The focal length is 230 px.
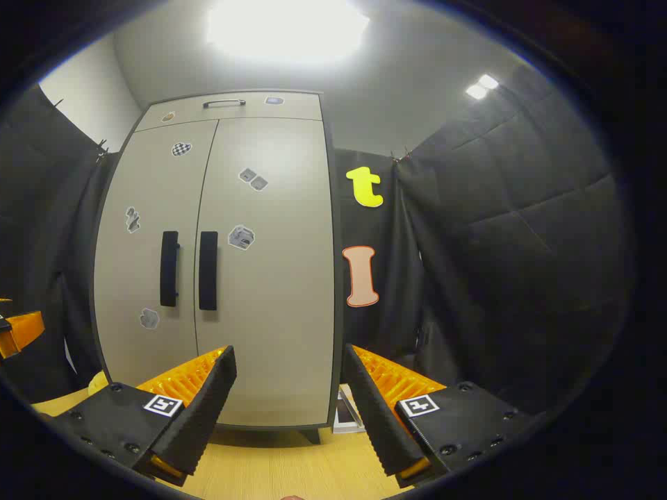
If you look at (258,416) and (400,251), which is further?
(400,251)

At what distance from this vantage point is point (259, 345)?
0.332 m

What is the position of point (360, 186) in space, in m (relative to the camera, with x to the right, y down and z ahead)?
(0.145, -0.364, 1.088)

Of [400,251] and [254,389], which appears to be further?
[400,251]

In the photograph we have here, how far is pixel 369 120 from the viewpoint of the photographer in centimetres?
124.1

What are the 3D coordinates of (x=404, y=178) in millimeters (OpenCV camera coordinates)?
(346, -373, 961)

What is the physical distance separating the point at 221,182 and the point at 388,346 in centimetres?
101.8

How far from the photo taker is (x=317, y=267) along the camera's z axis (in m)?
0.383

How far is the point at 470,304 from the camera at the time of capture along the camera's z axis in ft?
2.170

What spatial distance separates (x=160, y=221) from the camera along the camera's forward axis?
32.2 centimetres

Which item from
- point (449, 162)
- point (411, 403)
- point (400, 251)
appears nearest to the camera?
point (411, 403)

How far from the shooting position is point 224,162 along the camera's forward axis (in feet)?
1.233

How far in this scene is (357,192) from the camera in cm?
108.3

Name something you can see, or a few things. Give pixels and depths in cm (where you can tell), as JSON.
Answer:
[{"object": "shoe cabinet", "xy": [235, 278], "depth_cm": 34.4}, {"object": "light wooden table", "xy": [276, 465]}]

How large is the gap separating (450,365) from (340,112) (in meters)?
1.678

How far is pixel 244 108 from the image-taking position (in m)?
0.415

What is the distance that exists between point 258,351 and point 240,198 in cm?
31.3

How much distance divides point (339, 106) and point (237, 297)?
1.526m
